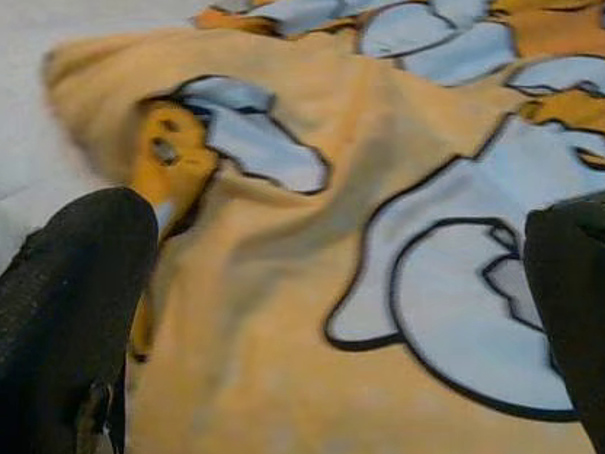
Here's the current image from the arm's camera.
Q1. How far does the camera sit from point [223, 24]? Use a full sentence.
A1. The depth of point [223, 24] is 0.670 m.

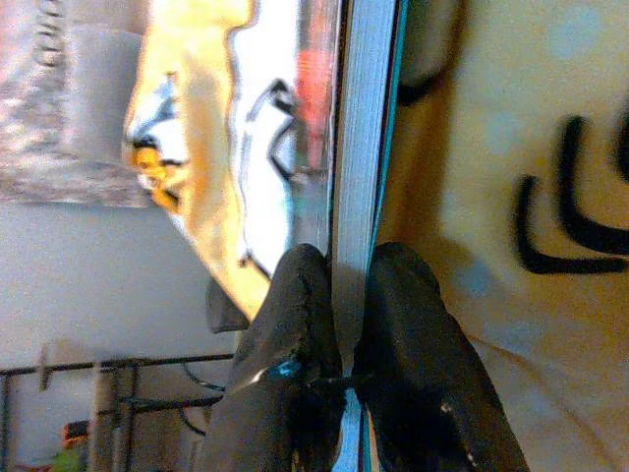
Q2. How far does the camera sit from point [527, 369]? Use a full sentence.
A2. The depth of point [527, 369] is 0.096 m.

